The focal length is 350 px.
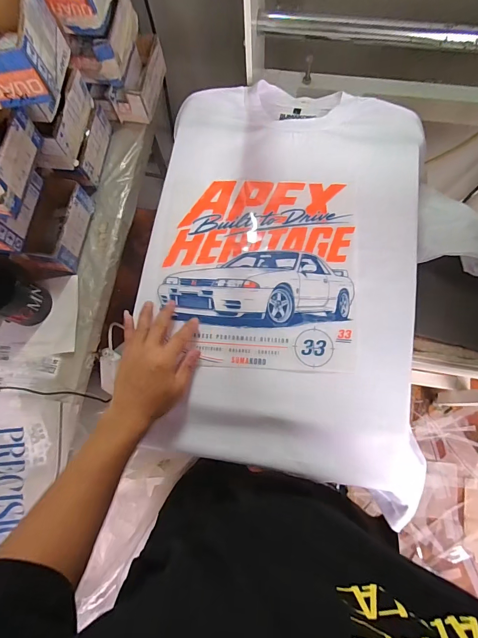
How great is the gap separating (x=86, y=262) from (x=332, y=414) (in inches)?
21.08

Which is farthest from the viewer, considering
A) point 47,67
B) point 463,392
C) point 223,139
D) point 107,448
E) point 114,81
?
point 463,392

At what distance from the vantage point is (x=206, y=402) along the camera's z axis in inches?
19.27

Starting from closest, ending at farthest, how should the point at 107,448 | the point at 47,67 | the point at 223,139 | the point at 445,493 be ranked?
1. the point at 107,448
2. the point at 47,67
3. the point at 223,139
4. the point at 445,493

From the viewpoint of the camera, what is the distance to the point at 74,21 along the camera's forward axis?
60.5 cm

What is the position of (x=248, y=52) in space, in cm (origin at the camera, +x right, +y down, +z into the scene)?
(1.5, -44.1, 58.0)

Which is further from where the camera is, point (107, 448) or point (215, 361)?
point (215, 361)

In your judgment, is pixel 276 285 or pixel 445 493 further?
pixel 445 493

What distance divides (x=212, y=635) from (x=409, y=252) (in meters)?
0.547

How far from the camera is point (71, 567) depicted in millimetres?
359

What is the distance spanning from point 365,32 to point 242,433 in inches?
27.21

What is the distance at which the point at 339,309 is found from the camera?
50.6 centimetres

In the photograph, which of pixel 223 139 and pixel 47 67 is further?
pixel 223 139

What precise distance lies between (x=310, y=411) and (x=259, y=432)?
0.075m

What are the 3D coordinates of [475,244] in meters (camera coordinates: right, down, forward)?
(0.381, -0.120, 0.564)

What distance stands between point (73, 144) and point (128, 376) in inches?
18.23

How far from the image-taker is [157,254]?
1.777 ft

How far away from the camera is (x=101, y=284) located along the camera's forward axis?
0.672 metres

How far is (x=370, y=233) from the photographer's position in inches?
21.09

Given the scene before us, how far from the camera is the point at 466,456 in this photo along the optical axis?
1228 mm

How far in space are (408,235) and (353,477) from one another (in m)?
0.360

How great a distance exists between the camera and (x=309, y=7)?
0.717m

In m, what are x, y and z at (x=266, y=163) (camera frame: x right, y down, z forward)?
(0.046, -0.256, 0.576)
